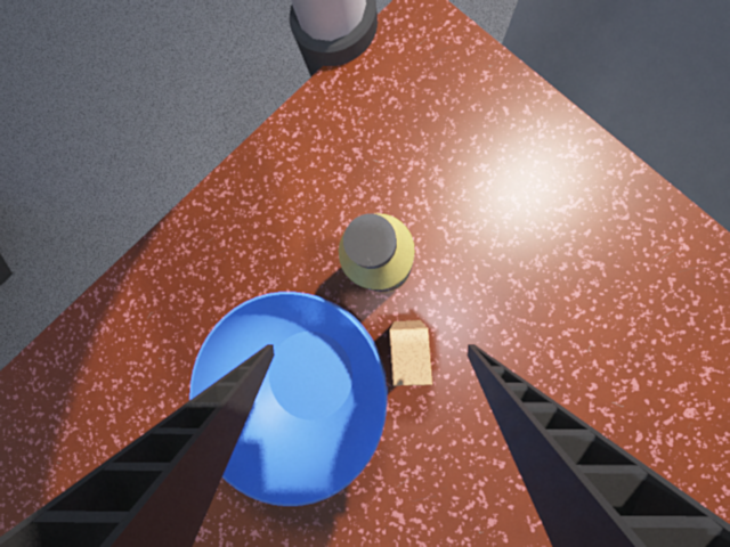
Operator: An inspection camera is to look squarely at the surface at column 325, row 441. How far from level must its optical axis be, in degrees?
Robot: 47 deg
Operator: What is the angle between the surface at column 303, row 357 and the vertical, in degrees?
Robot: 90 deg
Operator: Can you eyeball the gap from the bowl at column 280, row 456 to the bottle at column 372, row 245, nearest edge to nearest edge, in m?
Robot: 0.023 m
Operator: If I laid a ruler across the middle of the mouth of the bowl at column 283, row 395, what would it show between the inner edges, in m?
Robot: 0.149 m
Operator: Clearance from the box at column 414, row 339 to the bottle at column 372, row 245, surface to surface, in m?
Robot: 0.028 m
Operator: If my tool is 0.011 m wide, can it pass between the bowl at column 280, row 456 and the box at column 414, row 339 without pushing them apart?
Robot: No
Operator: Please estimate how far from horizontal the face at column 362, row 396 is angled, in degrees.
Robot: 40 deg
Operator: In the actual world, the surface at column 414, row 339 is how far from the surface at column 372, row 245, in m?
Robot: 0.068 m
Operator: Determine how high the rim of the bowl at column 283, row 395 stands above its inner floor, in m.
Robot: 0.059 m
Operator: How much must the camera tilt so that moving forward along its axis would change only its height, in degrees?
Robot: 10 deg
